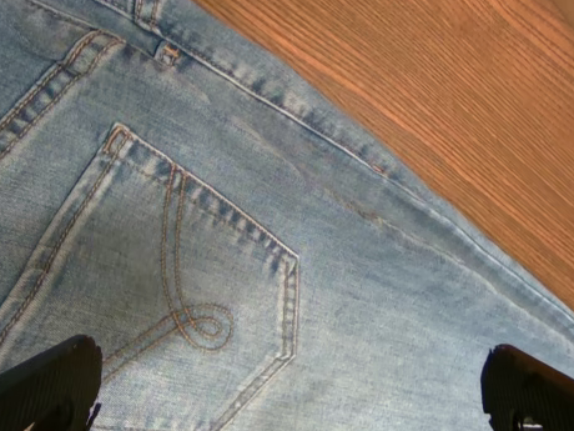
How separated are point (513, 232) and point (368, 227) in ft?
0.45

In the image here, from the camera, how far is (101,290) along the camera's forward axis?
0.701 feet

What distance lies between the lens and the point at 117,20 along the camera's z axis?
0.688ft

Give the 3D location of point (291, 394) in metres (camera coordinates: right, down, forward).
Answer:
(0.003, 0.113, 0.256)

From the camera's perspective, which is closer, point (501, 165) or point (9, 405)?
point (9, 405)

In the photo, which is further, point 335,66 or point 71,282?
point 335,66

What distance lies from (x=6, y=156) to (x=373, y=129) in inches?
8.13

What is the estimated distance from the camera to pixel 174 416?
23.1 cm

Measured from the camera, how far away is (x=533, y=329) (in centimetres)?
33.0

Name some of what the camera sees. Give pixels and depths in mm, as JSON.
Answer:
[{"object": "back pocket", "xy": [187, 282], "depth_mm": 229}]

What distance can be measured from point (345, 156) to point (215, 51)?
100 millimetres

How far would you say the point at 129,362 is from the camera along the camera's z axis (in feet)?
0.72

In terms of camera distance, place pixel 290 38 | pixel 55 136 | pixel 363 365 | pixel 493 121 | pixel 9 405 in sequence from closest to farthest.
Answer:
pixel 9 405
pixel 55 136
pixel 290 38
pixel 363 365
pixel 493 121

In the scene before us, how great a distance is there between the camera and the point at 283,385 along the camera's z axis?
0.833 ft

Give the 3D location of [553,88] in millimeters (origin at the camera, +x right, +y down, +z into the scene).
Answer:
(219, -104, 325)

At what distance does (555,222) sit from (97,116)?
352mm

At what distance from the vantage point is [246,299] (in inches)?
9.52

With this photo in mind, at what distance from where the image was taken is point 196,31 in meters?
0.22
